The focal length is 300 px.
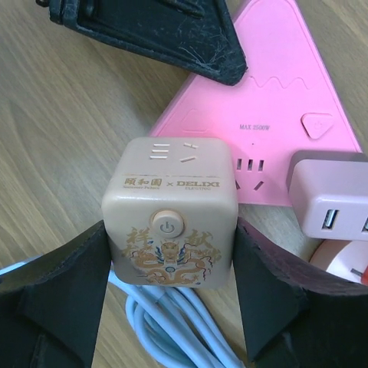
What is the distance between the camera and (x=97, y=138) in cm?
22.9

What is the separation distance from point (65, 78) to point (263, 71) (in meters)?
0.157

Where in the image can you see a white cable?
(167, 330)

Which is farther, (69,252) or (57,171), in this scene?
(57,171)

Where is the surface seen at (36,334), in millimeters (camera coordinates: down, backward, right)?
(36, -72, -36)

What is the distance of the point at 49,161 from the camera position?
23.3cm

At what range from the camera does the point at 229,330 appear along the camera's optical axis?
0.723ft

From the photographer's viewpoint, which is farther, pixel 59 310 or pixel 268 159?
pixel 268 159

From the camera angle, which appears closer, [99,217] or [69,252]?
[69,252]

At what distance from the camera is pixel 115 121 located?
0.228 metres

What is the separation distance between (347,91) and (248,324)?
0.175 m

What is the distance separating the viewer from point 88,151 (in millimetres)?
230

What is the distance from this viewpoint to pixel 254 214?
21.7 cm

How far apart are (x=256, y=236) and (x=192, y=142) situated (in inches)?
2.34

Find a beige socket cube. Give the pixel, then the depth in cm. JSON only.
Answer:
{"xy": [168, 199], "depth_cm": 12.0}

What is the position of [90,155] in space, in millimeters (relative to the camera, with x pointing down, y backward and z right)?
(-22, -230, -71)

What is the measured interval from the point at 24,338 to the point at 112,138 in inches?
6.93

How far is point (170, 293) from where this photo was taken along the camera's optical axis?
20.9 centimetres

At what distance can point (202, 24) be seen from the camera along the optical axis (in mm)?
131
